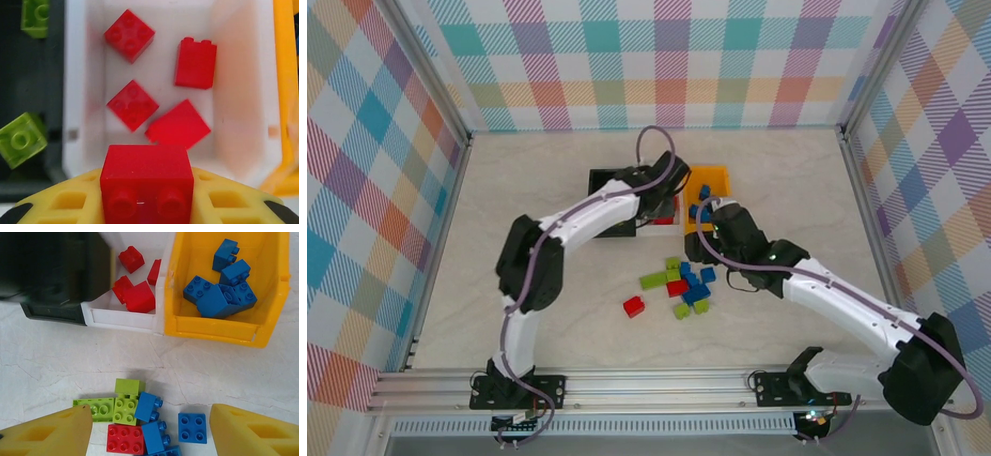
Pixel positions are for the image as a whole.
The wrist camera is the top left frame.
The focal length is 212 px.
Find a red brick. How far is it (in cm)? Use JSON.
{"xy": [147, 170], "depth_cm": 7.0}
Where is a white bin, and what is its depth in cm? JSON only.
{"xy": [81, 78], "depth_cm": 11.6}
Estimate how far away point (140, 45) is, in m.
0.18
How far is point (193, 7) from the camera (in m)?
0.20
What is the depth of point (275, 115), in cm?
11.8
